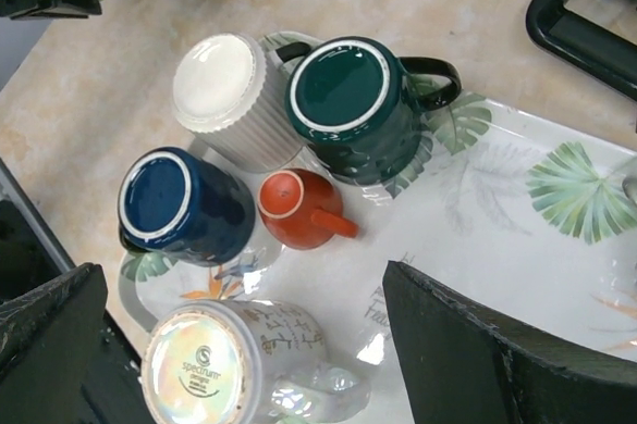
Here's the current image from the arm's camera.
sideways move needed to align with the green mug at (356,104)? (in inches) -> The arm's lateral step to align the jaws with the green mug at (356,104) is 2.8in right.
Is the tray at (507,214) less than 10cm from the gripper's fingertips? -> no
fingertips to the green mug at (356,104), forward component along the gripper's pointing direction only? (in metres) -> Projected onto the approach axis, the distance from the fingertips to the green mug at (356,104) comes to 0.170m.
